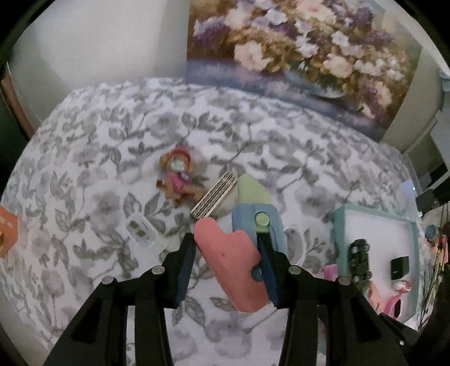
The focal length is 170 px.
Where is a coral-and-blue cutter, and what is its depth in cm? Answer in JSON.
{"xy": [241, 248], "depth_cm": 10.9}
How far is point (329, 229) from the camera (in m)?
0.22
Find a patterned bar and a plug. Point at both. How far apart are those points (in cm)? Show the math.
Patterned bar: at (213, 195), depth ≈ 21.8 cm
Plug: at (139, 229), depth ≈ 16.3 cm
Difference in the image plane ≈ 8.3 cm
Depth difference = 21.8 − 16.3 = 5.5 cm
Straight-line distance = √(difference in the image plane² + depth difference²) = √(8.3² + 5.5²) = 10.0 cm
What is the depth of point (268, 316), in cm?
16.6
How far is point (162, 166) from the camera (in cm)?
22.3
